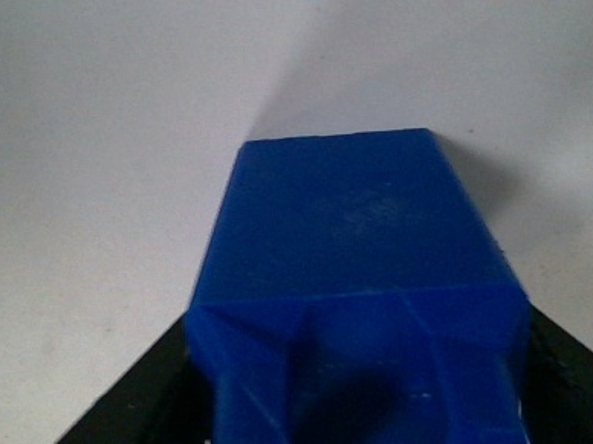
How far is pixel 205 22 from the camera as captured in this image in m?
0.127

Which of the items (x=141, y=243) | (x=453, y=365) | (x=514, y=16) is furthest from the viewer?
(x=141, y=243)

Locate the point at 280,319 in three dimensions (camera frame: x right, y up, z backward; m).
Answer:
(-0.002, -0.012, -0.078)

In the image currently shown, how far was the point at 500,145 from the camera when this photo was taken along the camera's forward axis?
138 mm

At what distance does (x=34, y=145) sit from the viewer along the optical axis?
14.0 cm

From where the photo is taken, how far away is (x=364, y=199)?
104mm

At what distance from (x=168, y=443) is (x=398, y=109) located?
0.285 feet

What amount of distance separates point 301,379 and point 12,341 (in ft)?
0.378

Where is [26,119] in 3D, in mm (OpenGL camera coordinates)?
(-62, 23, -137)

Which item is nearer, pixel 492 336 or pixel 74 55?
pixel 492 336

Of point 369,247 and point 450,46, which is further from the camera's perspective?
point 450,46

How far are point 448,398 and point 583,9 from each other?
0.095 metres

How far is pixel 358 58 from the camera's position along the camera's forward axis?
130mm

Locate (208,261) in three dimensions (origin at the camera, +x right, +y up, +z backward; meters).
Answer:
(-0.013, -0.006, -0.087)

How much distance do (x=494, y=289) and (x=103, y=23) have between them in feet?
0.320

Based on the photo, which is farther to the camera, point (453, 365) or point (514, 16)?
point (514, 16)

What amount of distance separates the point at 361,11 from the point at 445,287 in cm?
7.2

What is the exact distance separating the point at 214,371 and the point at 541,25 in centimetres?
10.0

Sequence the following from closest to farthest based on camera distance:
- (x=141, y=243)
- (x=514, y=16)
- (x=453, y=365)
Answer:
(x=453, y=365), (x=514, y=16), (x=141, y=243)

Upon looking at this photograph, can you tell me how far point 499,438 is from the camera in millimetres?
70

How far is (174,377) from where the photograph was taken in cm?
7.9

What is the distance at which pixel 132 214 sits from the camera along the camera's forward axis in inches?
5.81

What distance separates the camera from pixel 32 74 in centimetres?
13.3
